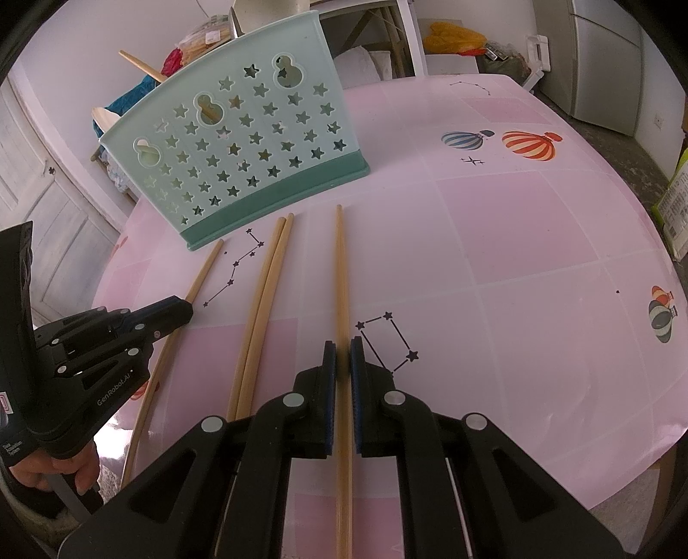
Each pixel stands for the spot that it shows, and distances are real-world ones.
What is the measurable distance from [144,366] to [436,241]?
0.18 metres

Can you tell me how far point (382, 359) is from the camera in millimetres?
125

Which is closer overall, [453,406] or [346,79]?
[453,406]

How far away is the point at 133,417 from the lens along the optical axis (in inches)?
5.53

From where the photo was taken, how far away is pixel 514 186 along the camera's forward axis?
0.534 ft

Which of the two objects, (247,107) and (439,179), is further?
(439,179)

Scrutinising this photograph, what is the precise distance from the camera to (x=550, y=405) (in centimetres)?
8.4

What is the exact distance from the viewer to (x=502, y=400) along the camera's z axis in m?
0.10

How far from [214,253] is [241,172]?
7.4 centimetres

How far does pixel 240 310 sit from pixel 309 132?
138 millimetres

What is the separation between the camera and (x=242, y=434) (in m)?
0.07

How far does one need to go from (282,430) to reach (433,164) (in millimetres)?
217

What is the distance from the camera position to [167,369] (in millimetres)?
158

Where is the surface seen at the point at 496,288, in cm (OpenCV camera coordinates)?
(8.5, 0.2, 12.7)

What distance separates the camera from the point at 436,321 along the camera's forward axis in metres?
0.13

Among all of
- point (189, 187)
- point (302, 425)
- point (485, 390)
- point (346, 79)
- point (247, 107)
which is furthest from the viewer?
point (346, 79)

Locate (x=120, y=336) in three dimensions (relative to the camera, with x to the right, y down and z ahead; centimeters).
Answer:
(-13.1, 3.2, 11.5)

